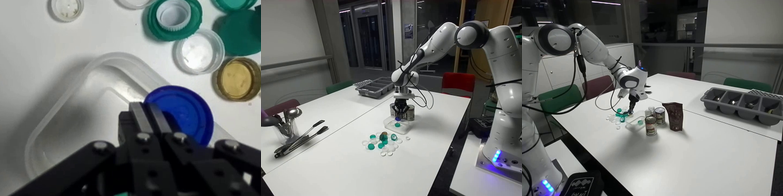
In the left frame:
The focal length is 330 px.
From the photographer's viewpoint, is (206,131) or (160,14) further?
(160,14)

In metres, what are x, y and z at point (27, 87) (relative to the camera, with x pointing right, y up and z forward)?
(-0.085, 0.009, 0.261)

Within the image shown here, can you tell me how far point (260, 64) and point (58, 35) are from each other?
0.18 m

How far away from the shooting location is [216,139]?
301 millimetres

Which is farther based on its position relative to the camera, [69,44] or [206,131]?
[69,44]

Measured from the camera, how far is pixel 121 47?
0.916 feet

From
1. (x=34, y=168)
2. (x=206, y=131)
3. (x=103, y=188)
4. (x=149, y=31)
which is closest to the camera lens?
(x=103, y=188)

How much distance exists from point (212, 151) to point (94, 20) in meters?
0.18

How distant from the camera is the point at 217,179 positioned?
104 mm

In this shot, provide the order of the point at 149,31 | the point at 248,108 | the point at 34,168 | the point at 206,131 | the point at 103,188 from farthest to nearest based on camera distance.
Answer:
the point at 248,108, the point at 149,31, the point at 34,168, the point at 206,131, the point at 103,188

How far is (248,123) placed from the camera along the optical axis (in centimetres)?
31.0

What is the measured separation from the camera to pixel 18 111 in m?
0.26

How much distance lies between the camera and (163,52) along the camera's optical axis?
288 millimetres

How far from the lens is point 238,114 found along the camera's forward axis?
1.009 ft

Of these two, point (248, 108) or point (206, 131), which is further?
point (248, 108)

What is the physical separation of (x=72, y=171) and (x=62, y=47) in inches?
6.98

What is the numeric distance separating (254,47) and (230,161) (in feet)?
0.61

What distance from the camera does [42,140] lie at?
0.865 feet

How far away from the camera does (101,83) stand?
27.5 centimetres

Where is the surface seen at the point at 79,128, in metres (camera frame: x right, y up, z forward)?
(-0.043, -0.025, 0.271)

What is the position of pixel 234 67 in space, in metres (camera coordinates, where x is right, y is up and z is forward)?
(0.091, 0.028, 0.301)

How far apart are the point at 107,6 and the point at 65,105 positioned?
0.09 meters

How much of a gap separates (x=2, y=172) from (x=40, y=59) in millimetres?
99
